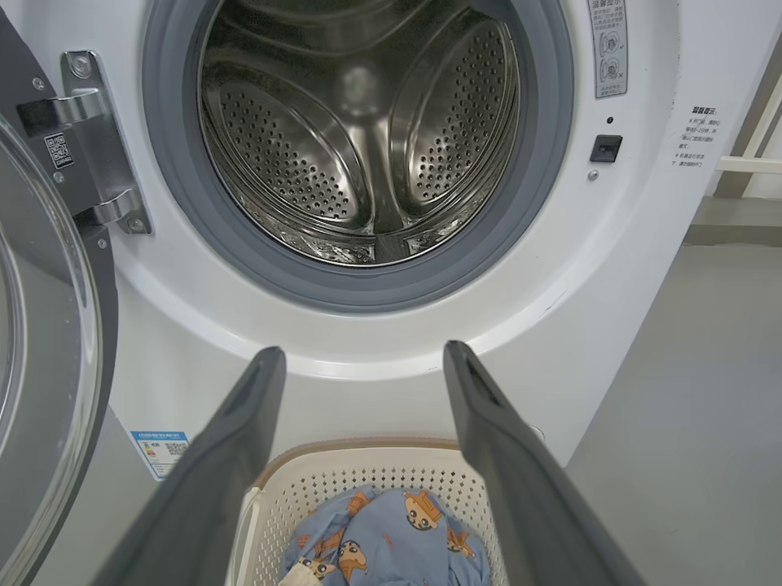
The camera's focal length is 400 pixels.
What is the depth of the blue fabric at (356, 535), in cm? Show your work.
Physical span ≈ 20.8 cm
Opposite edges: (292, 535), (474, 535)
Span in pixels = 474 - 292 = 182 px
Distance = focal length · physical span / span in pixels = 400 · 20.8 / 182 = 45.7 cm
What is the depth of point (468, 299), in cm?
40.3
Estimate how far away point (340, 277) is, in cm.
40.1
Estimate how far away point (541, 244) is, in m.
0.370
